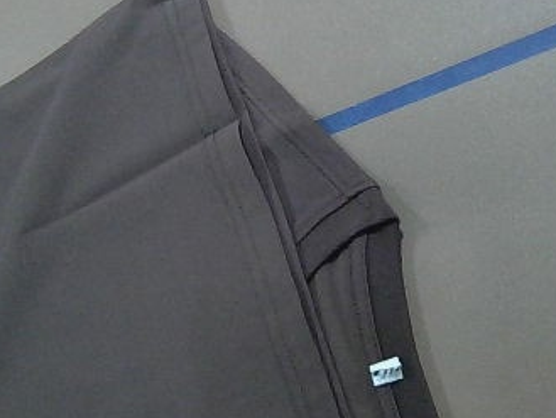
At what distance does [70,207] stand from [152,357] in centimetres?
10.1

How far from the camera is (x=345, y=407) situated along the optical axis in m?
0.324

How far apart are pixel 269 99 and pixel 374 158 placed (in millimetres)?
65

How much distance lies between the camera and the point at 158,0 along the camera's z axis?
0.440m

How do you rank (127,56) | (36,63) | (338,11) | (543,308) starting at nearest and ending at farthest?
(543,308) → (338,11) → (127,56) → (36,63)

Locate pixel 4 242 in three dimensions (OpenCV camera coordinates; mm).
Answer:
(-149, 19, 439)

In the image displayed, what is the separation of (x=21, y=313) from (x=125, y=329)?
6.9 centimetres

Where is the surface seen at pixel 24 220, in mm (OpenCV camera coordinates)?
(-137, 7, 437)

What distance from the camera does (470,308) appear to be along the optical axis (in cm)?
31.2

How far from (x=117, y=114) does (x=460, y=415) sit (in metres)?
0.240

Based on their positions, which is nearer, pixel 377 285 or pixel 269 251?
pixel 377 285

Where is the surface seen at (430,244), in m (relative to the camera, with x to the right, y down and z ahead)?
(0.065, 0.015, 0.327)

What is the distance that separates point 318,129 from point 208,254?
0.259ft

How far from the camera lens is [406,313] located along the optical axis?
0.324 metres

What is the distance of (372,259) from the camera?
0.336 meters

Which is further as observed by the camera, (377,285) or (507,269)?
(377,285)

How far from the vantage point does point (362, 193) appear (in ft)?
1.134

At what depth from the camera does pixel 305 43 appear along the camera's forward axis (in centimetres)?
38.7

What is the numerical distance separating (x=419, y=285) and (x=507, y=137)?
7.2cm

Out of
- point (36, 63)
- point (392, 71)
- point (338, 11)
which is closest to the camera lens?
point (392, 71)

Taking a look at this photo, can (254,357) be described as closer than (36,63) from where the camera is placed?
Yes

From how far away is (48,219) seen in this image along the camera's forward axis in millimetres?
429

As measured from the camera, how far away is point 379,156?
351mm
